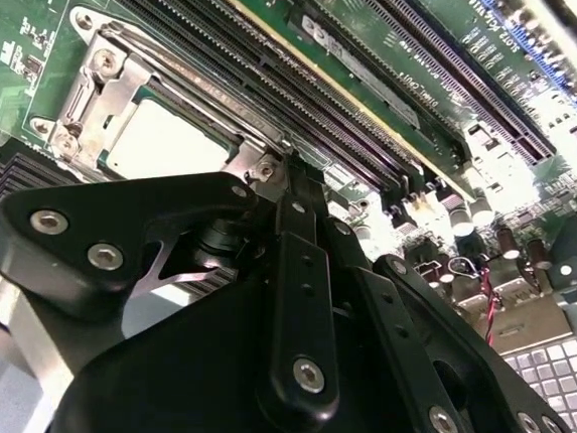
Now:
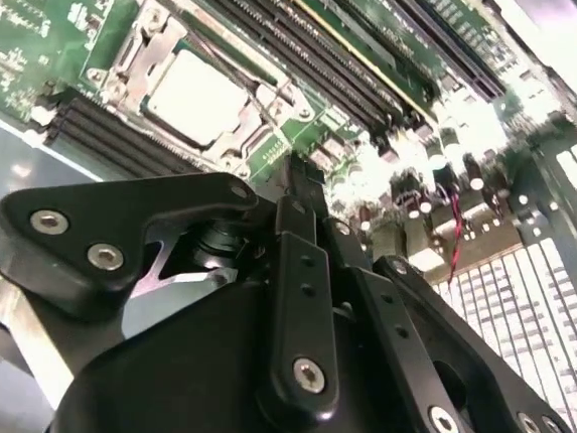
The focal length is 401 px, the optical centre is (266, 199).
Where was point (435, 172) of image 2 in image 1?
[459, 238]
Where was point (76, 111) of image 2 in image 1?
[20, 167]
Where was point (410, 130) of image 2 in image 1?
[433, 197]
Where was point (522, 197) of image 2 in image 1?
[564, 268]
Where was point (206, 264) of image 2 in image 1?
on the gripper
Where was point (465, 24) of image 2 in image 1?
[506, 69]
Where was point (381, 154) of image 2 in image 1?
[396, 225]
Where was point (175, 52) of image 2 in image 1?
[136, 101]
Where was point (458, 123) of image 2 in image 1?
[489, 183]
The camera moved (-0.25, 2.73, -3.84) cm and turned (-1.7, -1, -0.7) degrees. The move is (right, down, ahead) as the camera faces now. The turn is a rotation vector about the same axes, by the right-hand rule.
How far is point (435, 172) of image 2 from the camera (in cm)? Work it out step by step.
Same point in image 1: (459, 238)
Lens distortion: small
Corrected for the turn = (459, 238) rotated by (1.7, 1, 0.7) degrees = (467, 229)
Disparity in y = 229 − 172 = 57 px
Pixels from centre = 229 − 199 = 30 px
Depth = (focal length × move down − pixels from centre × move ahead) ÷ disparity = (401 × 2.73 − 30 × (-3.84)) ÷ 57 = (1094.73 − (-115.2)) ÷ 57 = 1209.93 ÷ 57 = 21.2 cm
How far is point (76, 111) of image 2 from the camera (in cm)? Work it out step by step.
Same point in image 1: (20, 167)
Lens distortion: small
Corrected for the turn = (20, 167) rotated by (1.7, 1, 0.7) degrees = (29, 152)
Disparity in x = 29 − 76 = -47 px
Pixels from centre = 29 − 266 = -237 px
Depth = (focal length × move right − pixels from centre × move ahead) ÷ disparity = (401 × (-0.25) − (-237) × (-3.84)) ÷ (-47) = (-100.25 − 910.08) ÷ (-47) = -1010.33 ÷ (-47) = 21.5 cm
